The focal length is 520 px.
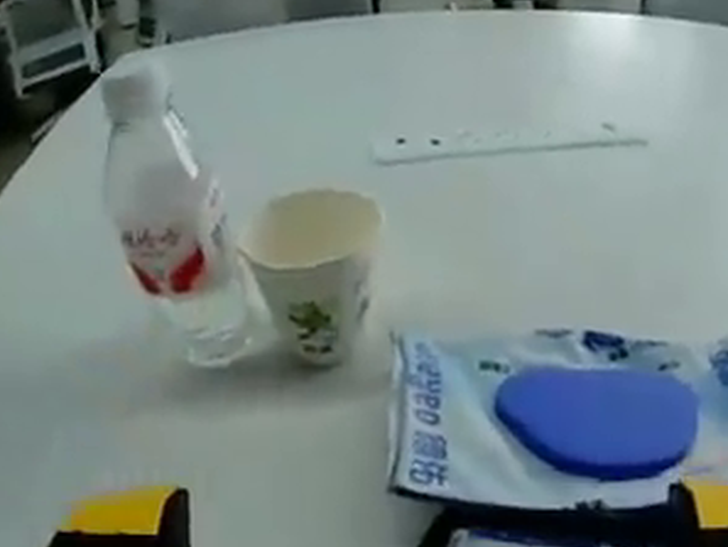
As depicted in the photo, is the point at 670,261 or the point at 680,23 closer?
the point at 670,261

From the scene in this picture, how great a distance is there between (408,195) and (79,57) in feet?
8.545

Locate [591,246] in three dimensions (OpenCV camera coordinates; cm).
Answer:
(16.7, -2.0, 35.5)

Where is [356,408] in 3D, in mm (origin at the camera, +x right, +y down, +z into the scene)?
(-5, 72, 271)

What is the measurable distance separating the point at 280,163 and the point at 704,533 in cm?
46.0

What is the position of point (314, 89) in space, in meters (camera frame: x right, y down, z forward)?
(-0.065, -0.229, 0.620)

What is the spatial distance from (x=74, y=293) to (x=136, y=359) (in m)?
0.105

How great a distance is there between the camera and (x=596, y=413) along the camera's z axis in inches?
8.85

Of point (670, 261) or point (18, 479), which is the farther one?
point (670, 261)

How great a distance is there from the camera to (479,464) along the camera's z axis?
7.99 inches

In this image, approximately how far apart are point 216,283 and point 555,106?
17.94 inches

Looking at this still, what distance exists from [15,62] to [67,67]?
1.068ft

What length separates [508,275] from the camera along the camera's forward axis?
1.111ft

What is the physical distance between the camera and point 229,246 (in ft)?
0.861

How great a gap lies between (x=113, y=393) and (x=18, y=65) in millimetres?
2763

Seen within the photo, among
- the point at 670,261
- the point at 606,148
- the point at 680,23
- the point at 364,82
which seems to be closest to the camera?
the point at 670,261

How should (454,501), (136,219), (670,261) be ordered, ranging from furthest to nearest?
(670,261) → (136,219) → (454,501)

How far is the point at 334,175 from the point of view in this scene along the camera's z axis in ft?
1.496

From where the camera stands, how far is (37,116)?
2.683m

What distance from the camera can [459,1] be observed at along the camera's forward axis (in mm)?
2941

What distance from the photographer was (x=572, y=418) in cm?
22.4

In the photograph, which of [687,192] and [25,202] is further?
[25,202]

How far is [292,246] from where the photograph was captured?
28.6 centimetres
